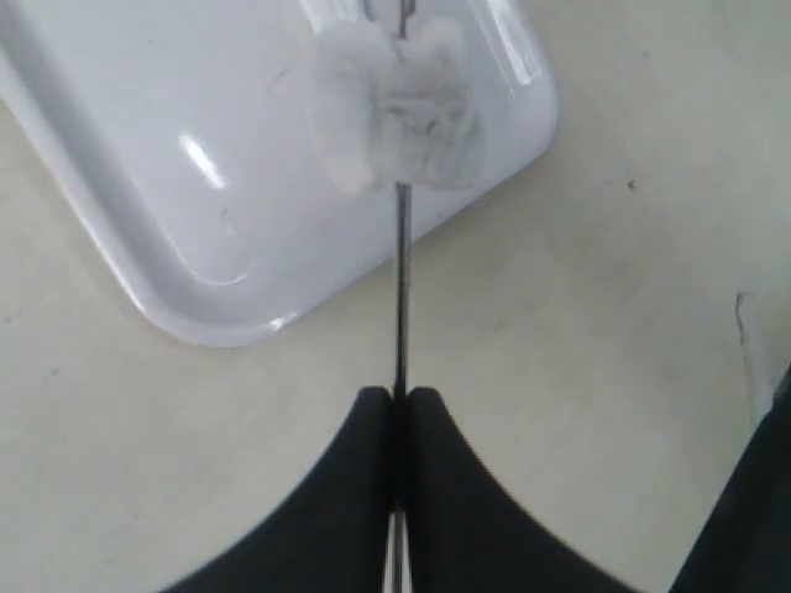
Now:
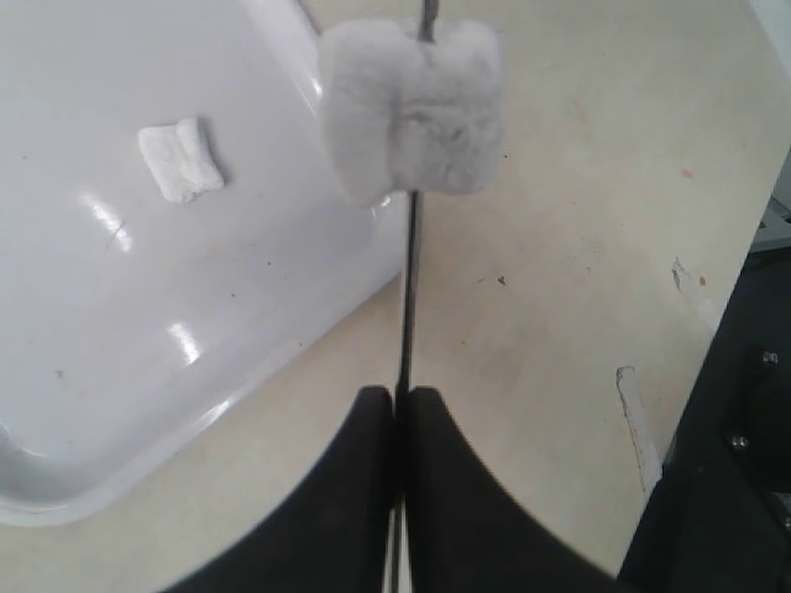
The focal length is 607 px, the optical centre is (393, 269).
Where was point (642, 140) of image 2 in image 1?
[780, 61]
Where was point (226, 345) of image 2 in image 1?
[370, 208]
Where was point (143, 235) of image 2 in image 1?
[300, 88]
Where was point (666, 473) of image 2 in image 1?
[776, 407]
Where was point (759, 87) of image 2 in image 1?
out of view
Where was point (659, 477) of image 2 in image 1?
[769, 409]
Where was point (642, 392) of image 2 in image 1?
[759, 321]
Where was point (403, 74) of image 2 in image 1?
moved
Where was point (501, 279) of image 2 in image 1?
[630, 184]
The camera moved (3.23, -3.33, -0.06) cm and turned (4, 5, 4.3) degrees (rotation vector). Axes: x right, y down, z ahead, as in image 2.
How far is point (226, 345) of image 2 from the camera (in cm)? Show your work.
Match in image 1: (370, 208)
Lens distortion: small
With the camera's turn undone = (370, 208) rotated by (-4, -5, -4.3) degrees = (314, 254)
Disparity in y = 254 − 345 = -91 px
Pixels from centre = 254 − 269 = -15 px
Depth = (focal length × move down − pixels from centre × move ahead) ÷ disparity = (607 × (-3.33) − (-15) × (-0.06)) ÷ (-91) = (-2021.31 − 0.9) ÷ (-91) = -2022.21 ÷ (-91) = 22.2 cm
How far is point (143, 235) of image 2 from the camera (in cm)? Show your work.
Match in image 1: (300, 88)
Lens distortion: small
With the camera's turn undone = (300, 88) rotated by (-4, -5, -4.3) degrees = (235, 140)
Disparity in y = 140 − 235 = -95 px
Pixels from centre = 140 − 269 = -129 px
Depth = (focal length × move down − pixels from centre × move ahead) ÷ disparity = (607 × (-3.33) − (-129) × (-0.06)) ÷ (-95) = (-2021.31 − 7.74) ÷ (-95) = -2029.05 ÷ (-95) = 21.4 cm
